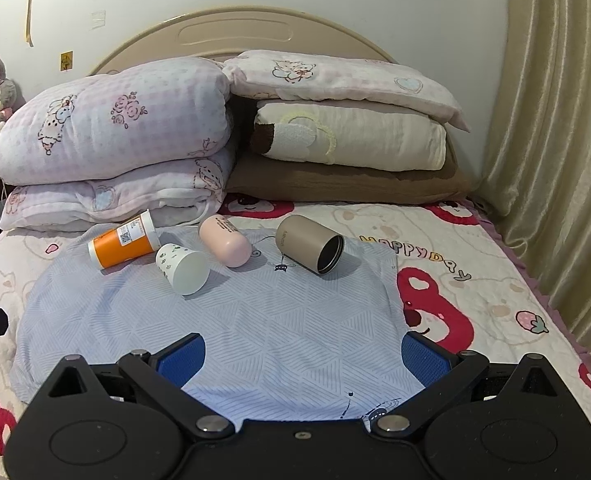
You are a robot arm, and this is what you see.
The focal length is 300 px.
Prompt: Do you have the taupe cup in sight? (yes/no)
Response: yes

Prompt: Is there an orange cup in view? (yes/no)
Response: yes

